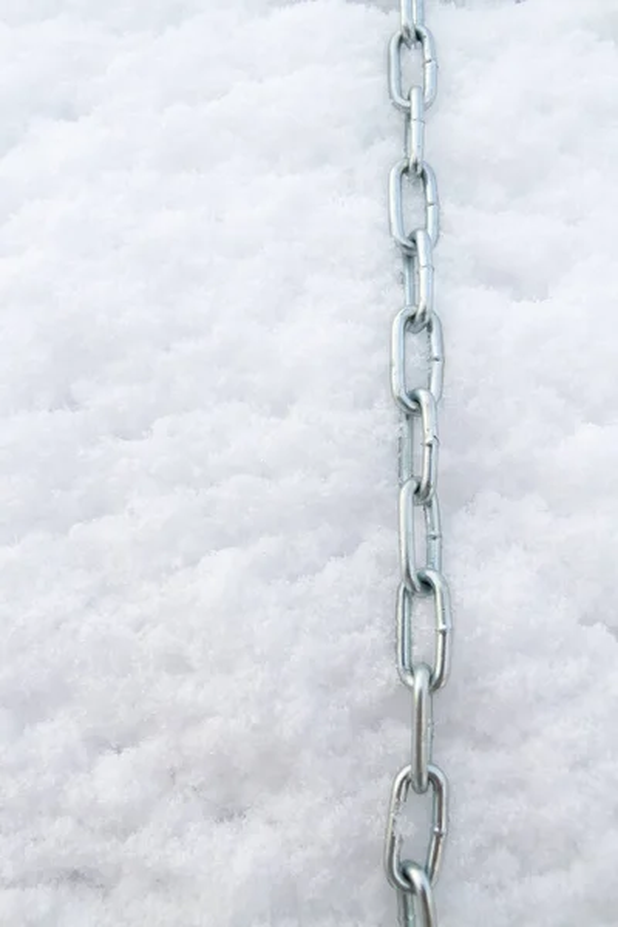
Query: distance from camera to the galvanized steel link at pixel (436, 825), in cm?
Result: 38.4 cm
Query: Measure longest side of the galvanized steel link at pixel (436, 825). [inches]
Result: 1.4 in
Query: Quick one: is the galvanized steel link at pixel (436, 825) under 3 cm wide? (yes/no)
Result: yes
